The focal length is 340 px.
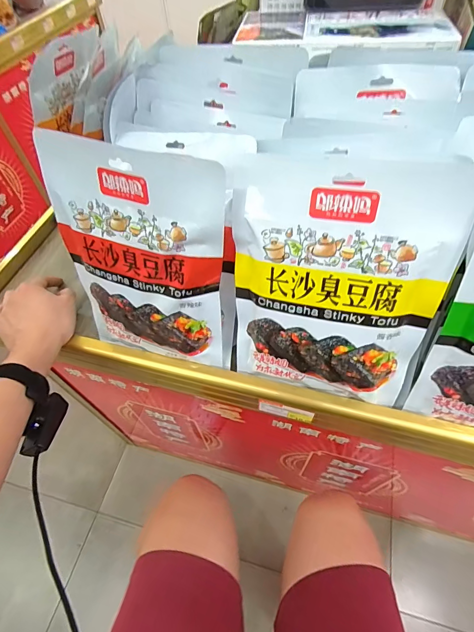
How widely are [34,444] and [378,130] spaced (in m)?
0.50

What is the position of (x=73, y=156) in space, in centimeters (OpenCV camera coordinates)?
(-14.2, -13.8, 29.5)

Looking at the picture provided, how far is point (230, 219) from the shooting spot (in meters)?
0.31

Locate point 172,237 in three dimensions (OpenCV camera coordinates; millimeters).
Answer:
(-58, -71, 307)

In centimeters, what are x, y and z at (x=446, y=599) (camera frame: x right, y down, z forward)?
(54.2, 73.5, 88.2)

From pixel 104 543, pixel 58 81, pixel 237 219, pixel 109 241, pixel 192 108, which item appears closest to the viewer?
pixel 237 219

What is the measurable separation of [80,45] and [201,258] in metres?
0.45

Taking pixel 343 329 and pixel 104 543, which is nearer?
pixel 343 329

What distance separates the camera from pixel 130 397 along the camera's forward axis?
0.91m

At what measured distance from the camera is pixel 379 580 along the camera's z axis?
1.476 ft

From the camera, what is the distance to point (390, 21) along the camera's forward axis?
42.3 cm

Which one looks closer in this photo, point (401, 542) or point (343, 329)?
point (343, 329)

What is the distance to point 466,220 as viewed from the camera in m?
0.25

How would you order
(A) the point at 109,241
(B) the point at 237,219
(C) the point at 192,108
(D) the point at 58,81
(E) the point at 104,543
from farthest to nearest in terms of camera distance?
(E) the point at 104,543, (D) the point at 58,81, (C) the point at 192,108, (A) the point at 109,241, (B) the point at 237,219

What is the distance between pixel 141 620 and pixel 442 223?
0.55m

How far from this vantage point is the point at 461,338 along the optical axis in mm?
300

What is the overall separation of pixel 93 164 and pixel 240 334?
22.3cm

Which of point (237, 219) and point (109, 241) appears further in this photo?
point (109, 241)

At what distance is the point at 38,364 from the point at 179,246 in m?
0.23

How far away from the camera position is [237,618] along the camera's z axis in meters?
0.44

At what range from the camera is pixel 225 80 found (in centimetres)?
39.7

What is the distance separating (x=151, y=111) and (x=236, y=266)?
0.784ft

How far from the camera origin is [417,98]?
37.0 centimetres
